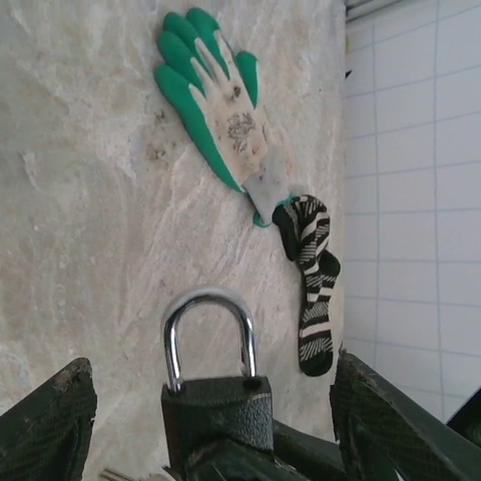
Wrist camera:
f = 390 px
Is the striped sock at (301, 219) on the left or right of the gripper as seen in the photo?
Right.
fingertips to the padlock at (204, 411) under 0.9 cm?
No.
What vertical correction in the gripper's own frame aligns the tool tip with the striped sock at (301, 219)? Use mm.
Down: 126 mm.
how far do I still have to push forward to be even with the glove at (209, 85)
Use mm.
Around 296 mm.
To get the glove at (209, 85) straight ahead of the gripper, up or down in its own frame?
Up.
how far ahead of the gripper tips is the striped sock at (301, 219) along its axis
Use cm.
Around 37.4 cm.
